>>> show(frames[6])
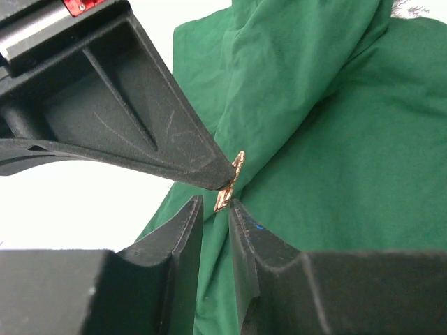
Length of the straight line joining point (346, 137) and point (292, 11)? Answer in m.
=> The segment joining point (346, 137) and point (292, 11) has a length of 0.124 meters.
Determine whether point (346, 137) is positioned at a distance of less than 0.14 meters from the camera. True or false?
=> false
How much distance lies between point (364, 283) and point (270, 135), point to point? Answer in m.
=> Measured in 3D, the distance from point (364, 283) to point (270, 135) is 0.226 meters.
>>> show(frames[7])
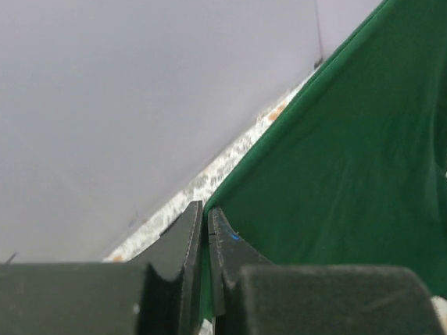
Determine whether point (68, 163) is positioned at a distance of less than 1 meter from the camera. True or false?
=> true
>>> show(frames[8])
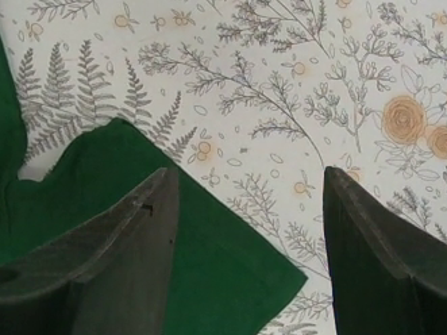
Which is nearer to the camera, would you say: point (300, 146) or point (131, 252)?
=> Point (300, 146) and point (131, 252) differ in depth, and the closer of them is point (131, 252).
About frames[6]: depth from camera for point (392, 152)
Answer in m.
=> Looking through the camera, point (392, 152) is about 0.228 meters away.
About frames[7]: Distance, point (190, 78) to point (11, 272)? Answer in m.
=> The vector from point (190, 78) to point (11, 272) has a length of 0.734 meters.
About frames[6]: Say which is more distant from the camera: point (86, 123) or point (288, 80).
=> Between point (288, 80) and point (86, 123), the one that lies farther from the camera is point (288, 80).
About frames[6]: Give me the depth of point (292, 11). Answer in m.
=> Point (292, 11) lies at roughly 0.243 meters from the camera.
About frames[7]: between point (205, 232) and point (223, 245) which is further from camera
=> Out of point (205, 232) and point (223, 245), the one further from the camera is point (205, 232).
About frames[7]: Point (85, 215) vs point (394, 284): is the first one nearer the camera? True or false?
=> false
